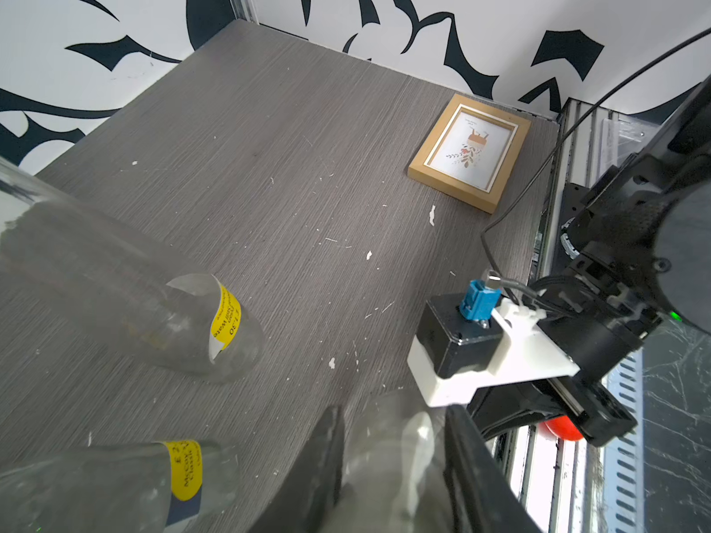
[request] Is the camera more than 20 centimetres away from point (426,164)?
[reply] Yes.
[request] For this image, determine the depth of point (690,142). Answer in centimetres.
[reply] 13.6 centimetres.
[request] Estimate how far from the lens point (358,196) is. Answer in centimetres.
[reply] 44.5 centimetres.
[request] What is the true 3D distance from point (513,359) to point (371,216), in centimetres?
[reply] 31.3 centimetres.
